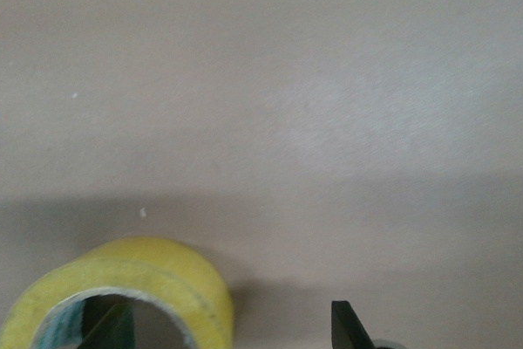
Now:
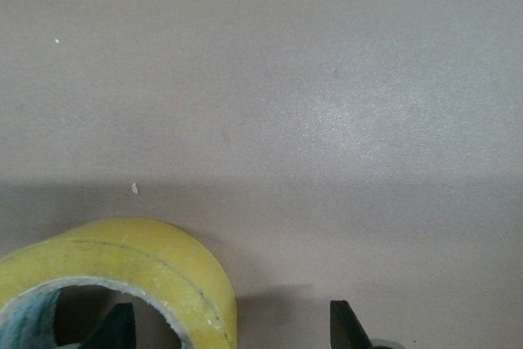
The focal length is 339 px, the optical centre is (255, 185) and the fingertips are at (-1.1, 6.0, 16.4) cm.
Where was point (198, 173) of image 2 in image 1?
[195, 196]
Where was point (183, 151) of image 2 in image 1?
[182, 179]
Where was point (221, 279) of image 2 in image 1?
[217, 284]
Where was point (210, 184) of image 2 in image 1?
[206, 205]
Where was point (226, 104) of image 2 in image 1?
[215, 138]
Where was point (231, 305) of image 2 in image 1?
[226, 303]
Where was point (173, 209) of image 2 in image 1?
[176, 228]
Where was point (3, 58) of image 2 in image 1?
[31, 112]
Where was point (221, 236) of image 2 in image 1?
[218, 248]
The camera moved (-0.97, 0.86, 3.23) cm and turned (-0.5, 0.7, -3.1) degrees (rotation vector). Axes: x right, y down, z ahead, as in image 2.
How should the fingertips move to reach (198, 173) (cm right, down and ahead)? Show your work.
In image 1: (195, 196)
Lens distortion: small
Without the rotation = (195, 196) rotated by (0.5, -0.7, 3.1) degrees = (190, 190)
Disparity in y = 190 − 173 = 17 px
Pixels from centre = 190 − 185 = 5 px
Depth = (focal length × move down − pixels from centre × move ahead) / disparity = (339 × 0.86 − 5 × 3.23) / 17 = (291.54 − 16.15) / 17 = 275.39 / 17 = 16.2 cm
Right of the camera = (x − centre x) × depth / focal length = (198 − 255) × 16.2 / 339 = -2.7 cm
Down from the camera = (y − centre y) × depth / focal length = (173 − 185) × 16.2 / 339 = -0.6 cm
Offset = (right, down, depth) − fingertips = (-2.7, -0.6, 16.2) − (-1.1, 6.0, 16.4) = (-1.6, -6.6, -0.2) cm
If I closed now, would that point be between the fingertips? no
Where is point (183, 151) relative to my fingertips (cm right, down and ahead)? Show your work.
In image 1: (182, 179)
Lens distortion: small
Without the rotation = (182, 179) rotated by (0.5, -0.7, 3.1) degrees = (178, 172)
Disparity in y = 172 − 151 = 21 px
Pixels from centre = 172 − 185 = -13 px
Depth = (focal length × move down − pixels from centre × move ahead) / disparity = (339 × 0.86 − (-13) × 3.23) / 21 = (291.54 − (-41.99)) / 21 = 333.53 / 21 = 15.9 cm
Right of the camera = (x − centre x) × depth / focal length = (183 − 255) × 15.9 / 339 = -3.4 cm
Down from the camera = (y − centre y) × depth / focal length = (151 − 185) × 15.9 / 339 = -1.6 cm
Offset = (right, down, depth) − fingertips = (-3.4, -1.6, 15.9) − (-1.1, 6.0, 16.4) = (-2.3, -7.6, -0.5) cm
If I closed now, would that point be between the fingertips? no
